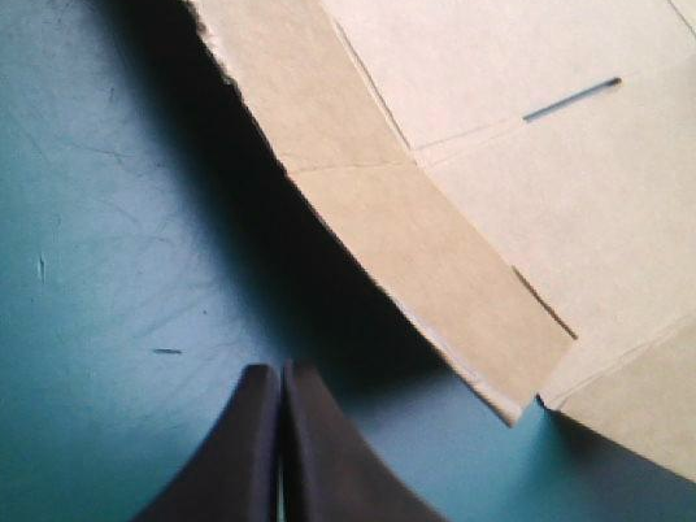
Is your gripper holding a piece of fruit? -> No, there's no fruit in your gripper.
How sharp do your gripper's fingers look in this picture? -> Blurry and out of focus.
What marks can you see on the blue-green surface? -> It has thin, dark scratches and scuffs scattered across it.
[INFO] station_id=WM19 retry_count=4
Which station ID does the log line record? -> The log line records the station ID as WM19.
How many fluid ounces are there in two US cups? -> There are 16 US fluid ounces in two US cups.
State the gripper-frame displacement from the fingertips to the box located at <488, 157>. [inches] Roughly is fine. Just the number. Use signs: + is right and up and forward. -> [+3, +0, +6]
